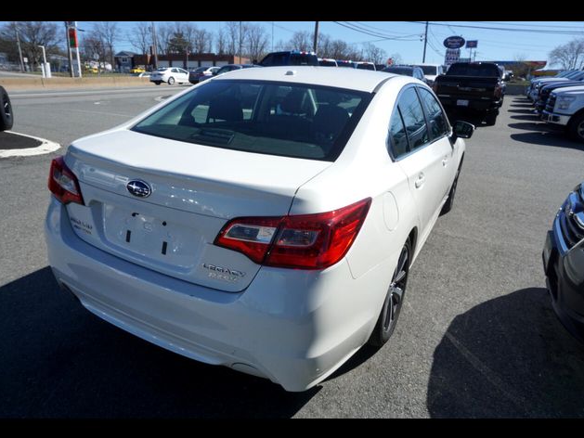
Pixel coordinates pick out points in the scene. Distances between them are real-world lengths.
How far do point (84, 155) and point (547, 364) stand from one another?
9.97 feet

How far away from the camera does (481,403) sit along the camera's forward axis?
7.63 ft

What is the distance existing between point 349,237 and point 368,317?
0.53 metres

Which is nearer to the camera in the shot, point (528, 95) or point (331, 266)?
point (331, 266)

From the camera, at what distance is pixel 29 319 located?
9.18 feet

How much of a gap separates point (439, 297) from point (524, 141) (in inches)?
409

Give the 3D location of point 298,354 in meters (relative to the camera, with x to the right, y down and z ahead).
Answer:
(0.03, 0.59, 1.82)

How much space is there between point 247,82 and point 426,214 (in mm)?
1697

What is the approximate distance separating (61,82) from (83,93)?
27.0 feet

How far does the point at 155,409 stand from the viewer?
7.16 ft

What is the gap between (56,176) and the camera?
2.39 meters

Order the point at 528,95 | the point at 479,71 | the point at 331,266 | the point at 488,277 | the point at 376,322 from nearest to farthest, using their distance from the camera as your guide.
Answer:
the point at 331,266, the point at 376,322, the point at 488,277, the point at 479,71, the point at 528,95

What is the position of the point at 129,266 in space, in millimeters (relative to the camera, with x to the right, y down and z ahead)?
(-796, 234, 2061)

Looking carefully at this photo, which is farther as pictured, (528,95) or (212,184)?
(528,95)

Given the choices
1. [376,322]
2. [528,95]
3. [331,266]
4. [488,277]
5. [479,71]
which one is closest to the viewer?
[331,266]

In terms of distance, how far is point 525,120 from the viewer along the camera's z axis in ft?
57.3

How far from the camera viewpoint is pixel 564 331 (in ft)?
10.0

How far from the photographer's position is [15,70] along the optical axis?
71.3 meters

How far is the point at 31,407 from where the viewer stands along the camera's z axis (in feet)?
7.03

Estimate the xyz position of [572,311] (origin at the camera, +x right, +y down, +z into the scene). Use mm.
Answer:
(1611, 531, 2408)

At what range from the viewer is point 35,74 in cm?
5656

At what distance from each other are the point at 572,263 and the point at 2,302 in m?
3.71

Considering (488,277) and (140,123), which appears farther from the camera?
(488,277)
